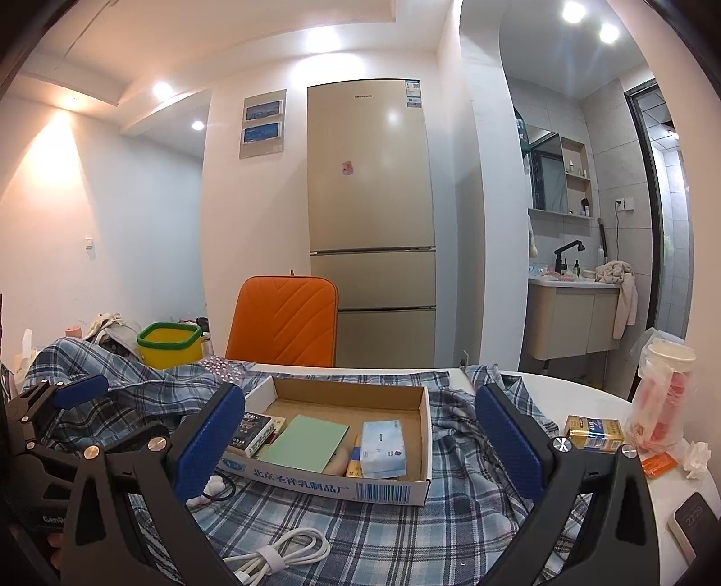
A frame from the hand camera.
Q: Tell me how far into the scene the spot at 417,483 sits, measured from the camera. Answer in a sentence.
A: It's 0.199m away.
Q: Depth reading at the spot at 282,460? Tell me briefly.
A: Maybe 0.244m.
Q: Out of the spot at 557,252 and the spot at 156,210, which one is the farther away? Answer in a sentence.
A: The more distant is the spot at 156,210.
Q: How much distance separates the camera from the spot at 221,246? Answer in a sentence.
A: The depth is 1.663m.
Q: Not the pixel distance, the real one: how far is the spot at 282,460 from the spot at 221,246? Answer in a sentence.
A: They're about 1.741m apart.
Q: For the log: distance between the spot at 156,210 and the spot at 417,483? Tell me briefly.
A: 3.373m
